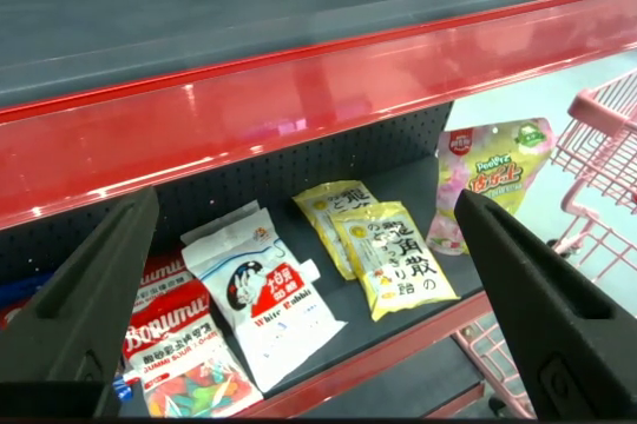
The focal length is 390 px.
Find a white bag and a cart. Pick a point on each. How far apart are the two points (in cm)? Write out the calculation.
White bag: at (240, 259), depth ≈ 54.5 cm
Cart: at (606, 151), depth ≈ 53.6 cm
Difference in the image plane ≈ 54.1 cm
Depth difference = 54.5 - 53.6 = 0.9 cm
Straight-line distance = √(difference in the image plane² + depth difference²) = √(54.1² + 0.9²) = 54.1 cm
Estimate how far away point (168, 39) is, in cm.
16.7
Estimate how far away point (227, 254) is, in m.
0.549
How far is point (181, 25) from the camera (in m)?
0.185
